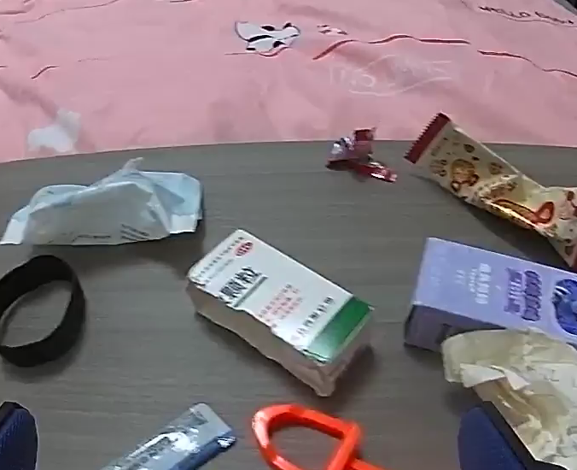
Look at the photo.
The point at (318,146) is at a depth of 34.8 cm.
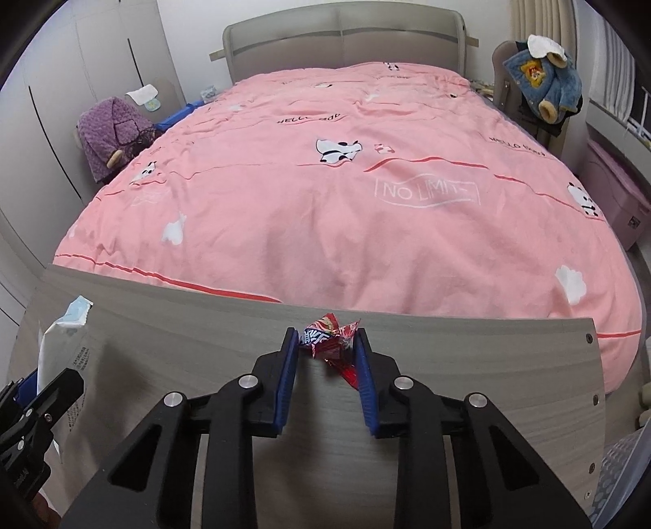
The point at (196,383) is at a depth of 12.2 cm.
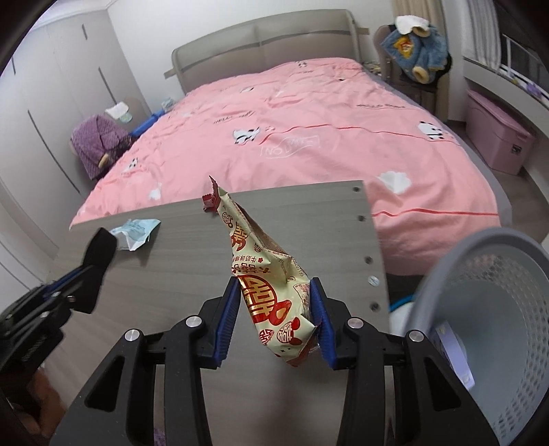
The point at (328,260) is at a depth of 19.3 cm.
